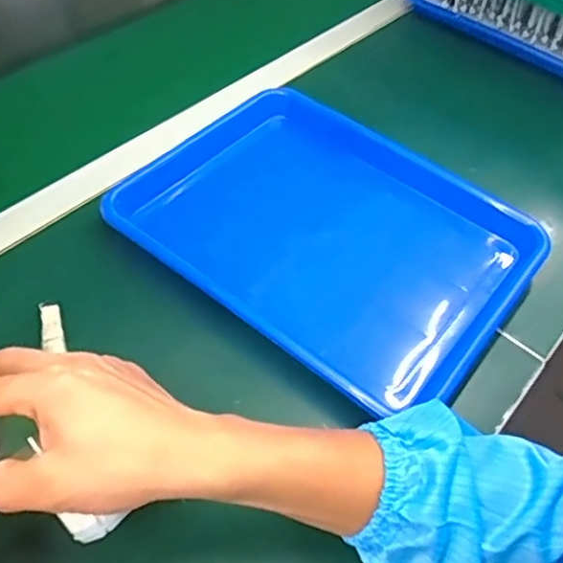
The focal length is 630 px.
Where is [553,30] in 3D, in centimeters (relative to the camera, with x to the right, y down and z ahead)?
(34.8, -32.2, 76.1)

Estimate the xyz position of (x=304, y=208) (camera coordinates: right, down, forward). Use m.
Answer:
(0.021, -0.068, 0.574)

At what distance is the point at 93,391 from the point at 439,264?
32.3cm

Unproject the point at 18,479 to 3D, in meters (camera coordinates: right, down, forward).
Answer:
(-0.129, 0.097, 0.331)

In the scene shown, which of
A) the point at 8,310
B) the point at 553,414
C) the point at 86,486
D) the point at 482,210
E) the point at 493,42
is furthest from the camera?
the point at 553,414

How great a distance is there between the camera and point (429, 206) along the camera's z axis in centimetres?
57.8

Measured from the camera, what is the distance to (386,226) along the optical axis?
564 millimetres

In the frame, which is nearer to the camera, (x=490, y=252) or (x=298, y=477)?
(x=298, y=477)

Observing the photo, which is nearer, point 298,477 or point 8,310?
point 298,477

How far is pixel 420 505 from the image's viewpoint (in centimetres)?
33.9

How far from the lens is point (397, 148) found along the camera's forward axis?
596mm

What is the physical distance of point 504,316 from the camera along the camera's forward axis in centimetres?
52.1

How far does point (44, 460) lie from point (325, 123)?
0.421 meters

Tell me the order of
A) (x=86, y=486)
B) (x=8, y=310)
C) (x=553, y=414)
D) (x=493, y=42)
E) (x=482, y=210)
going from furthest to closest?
(x=553, y=414) > (x=493, y=42) > (x=482, y=210) > (x=8, y=310) > (x=86, y=486)

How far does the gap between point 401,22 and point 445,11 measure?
5.9 centimetres

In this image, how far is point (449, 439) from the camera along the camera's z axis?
1.153ft

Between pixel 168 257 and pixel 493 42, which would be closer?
pixel 168 257

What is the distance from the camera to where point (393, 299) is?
0.526 m

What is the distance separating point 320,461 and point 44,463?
13.8 cm

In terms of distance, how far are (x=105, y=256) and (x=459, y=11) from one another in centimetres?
56.8

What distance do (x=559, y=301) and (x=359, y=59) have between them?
36.9cm

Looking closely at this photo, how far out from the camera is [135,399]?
1.123ft

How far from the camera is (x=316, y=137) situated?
2.026 feet
